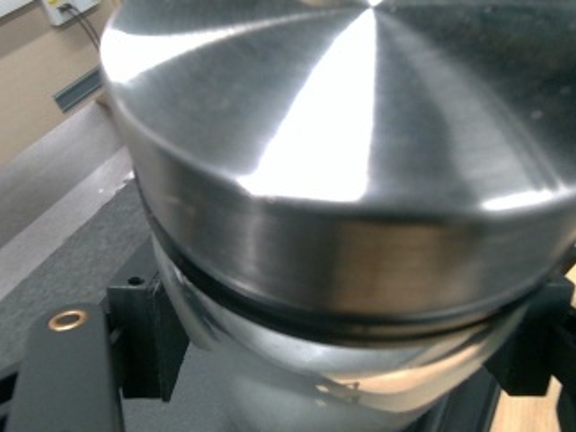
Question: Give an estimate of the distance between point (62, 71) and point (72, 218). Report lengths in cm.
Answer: Straight line: 57.9 cm.

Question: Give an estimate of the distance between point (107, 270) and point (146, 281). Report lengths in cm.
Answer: Straight line: 154.8 cm.

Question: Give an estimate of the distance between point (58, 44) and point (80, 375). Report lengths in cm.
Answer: Straight line: 161.7 cm.

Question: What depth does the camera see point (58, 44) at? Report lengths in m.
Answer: 1.338 m, roughly.

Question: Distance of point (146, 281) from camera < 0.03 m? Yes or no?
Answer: No.

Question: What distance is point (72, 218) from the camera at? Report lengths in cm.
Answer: It's 159.3 cm away.

